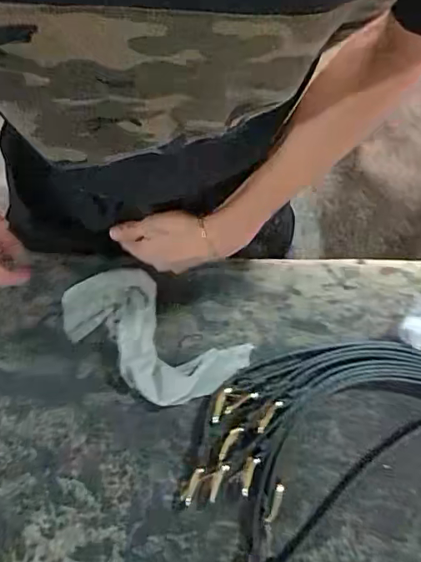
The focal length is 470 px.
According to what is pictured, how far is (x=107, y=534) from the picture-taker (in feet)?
1.757

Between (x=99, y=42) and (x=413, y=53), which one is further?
(x=413, y=53)

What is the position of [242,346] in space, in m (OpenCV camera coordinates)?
(0.037, 0.077, 0.569)

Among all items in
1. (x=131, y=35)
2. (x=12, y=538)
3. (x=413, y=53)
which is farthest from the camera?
(x=12, y=538)

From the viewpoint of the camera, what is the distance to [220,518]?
54.6cm

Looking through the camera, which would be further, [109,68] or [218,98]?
[218,98]

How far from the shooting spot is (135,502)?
542 millimetres

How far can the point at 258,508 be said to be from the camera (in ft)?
1.726

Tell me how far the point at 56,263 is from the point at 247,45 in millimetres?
415

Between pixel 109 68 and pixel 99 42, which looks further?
pixel 109 68

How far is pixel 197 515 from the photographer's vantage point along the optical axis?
1.789ft

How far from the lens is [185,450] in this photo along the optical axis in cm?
55.6

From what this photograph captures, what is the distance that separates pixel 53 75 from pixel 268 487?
0.458 meters

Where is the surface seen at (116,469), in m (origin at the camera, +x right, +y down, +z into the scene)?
(-0.108, 0.213, 0.547)

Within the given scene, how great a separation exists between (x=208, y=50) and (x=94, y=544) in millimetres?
522

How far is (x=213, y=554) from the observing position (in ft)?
1.776

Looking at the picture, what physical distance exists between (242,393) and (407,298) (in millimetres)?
233

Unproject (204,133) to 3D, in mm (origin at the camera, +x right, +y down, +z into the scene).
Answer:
(-4, -108, 336)

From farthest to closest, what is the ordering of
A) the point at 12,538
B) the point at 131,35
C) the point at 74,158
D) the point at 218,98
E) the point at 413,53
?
the point at 12,538, the point at 413,53, the point at 74,158, the point at 218,98, the point at 131,35

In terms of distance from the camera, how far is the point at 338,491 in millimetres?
556

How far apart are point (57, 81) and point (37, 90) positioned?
0.014m

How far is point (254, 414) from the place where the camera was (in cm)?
53.8

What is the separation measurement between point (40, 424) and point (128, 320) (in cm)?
16.1
